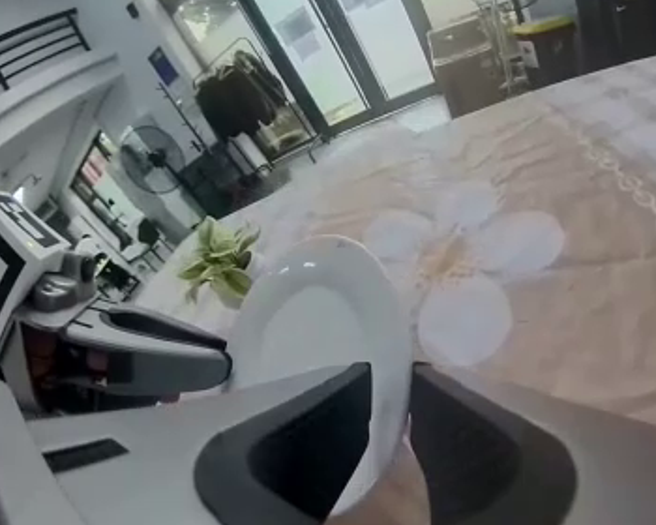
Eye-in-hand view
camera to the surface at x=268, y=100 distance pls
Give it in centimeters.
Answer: Maybe 268.2 cm.
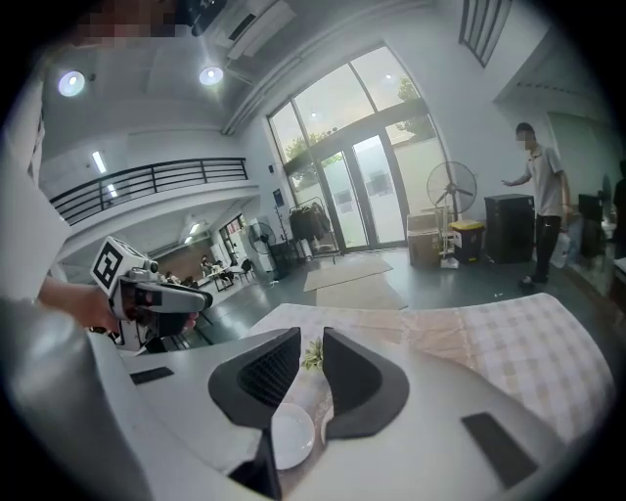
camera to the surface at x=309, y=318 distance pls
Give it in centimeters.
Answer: Maybe 57.6 cm.
